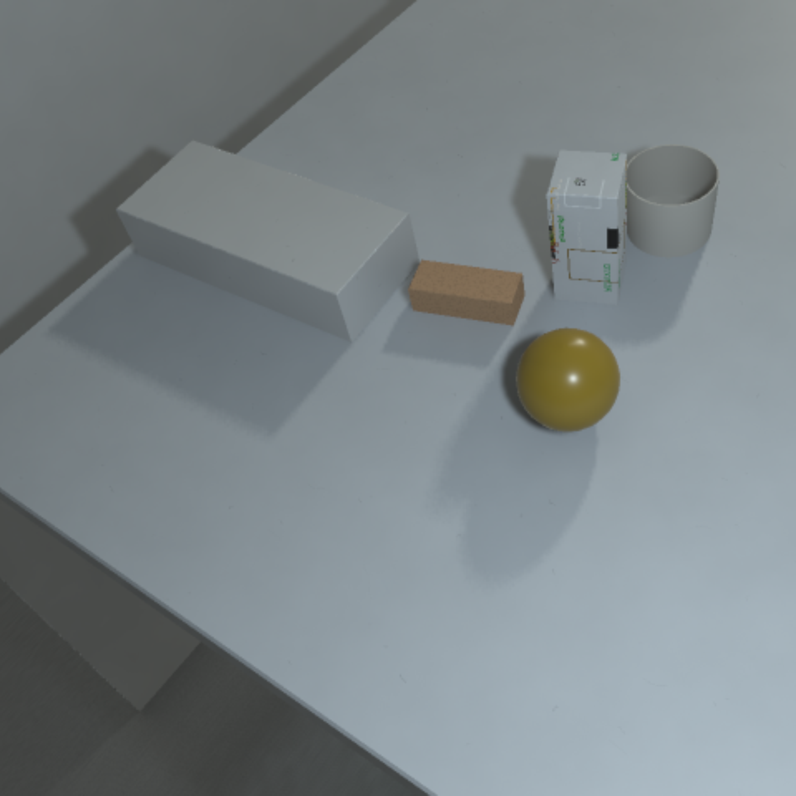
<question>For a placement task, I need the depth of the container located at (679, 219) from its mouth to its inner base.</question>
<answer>4.5cm</answer>
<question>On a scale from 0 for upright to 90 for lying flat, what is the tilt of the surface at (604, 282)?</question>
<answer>0 degrees</answer>
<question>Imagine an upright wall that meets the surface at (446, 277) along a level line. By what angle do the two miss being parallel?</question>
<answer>90 degrees</answer>
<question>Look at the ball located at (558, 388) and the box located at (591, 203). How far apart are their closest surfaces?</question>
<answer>6.5cm</answer>
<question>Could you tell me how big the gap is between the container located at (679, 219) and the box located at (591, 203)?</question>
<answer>1.4cm</answer>
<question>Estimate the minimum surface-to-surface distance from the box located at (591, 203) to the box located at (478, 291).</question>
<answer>2.3cm</answer>
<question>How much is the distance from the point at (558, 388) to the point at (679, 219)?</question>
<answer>18.5cm</answer>
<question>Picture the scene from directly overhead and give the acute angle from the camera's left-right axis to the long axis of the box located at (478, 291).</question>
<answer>20 degrees</answer>
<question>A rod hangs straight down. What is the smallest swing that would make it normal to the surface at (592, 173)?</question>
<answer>0 degrees</answer>
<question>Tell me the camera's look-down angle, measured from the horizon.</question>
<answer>51 degrees</answer>
